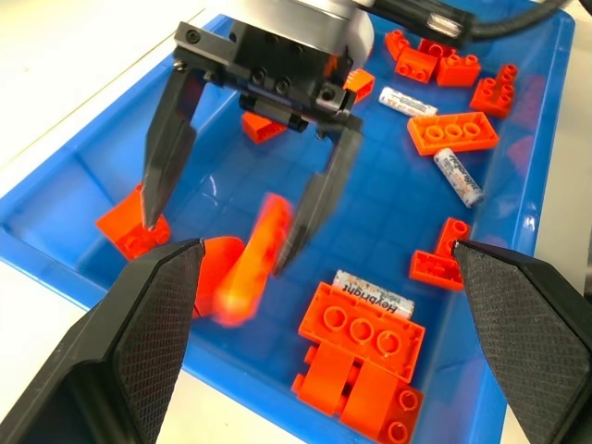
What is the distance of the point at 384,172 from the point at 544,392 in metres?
0.202

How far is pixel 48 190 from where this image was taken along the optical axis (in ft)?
0.566

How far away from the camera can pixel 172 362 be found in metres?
0.076

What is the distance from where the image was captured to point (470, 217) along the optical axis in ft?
0.777

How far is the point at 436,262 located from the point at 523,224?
0.173 ft

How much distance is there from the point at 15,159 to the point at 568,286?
0.302m

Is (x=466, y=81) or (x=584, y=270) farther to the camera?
(x=466, y=81)

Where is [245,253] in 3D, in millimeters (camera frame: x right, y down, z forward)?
(-24, 14, 172)

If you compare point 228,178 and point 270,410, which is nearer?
point 270,410

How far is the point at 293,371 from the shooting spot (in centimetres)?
18.3

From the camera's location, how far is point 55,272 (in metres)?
0.149

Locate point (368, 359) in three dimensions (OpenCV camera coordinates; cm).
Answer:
(3.5, 6.6, 17.5)

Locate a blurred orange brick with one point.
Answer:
(252, 265)

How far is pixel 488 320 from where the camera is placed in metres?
0.083

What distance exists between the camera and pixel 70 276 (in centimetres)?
14.9

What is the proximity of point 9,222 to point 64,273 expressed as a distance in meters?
0.040

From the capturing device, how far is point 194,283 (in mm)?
94

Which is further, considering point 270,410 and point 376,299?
point 376,299
